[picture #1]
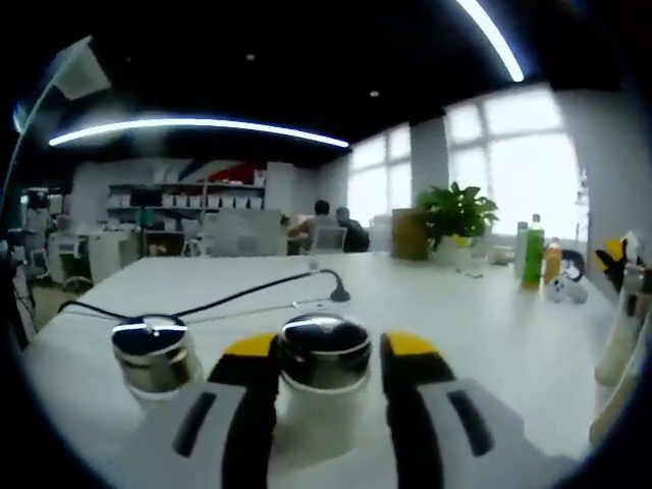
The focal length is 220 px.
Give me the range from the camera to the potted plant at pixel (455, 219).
~0.80 m
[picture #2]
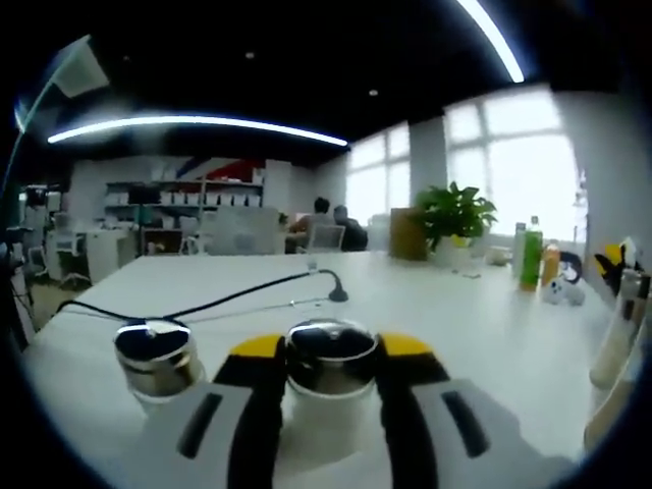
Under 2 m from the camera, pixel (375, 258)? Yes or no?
yes
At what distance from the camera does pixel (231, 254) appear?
~1.33 m
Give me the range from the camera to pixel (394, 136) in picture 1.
~3.24 m
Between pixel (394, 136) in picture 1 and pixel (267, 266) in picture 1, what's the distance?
~3.42 m
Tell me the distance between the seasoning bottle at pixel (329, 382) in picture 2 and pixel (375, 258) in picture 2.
~0.97 m
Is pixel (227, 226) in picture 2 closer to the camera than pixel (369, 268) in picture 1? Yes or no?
no
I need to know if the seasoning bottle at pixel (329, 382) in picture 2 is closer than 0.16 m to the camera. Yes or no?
yes
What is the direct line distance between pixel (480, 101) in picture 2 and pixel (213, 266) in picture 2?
~3.21 m
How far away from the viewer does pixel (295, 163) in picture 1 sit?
~5.22 m
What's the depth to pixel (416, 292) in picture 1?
~0.47 m
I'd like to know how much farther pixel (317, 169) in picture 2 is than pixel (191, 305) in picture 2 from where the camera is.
~5.15 m
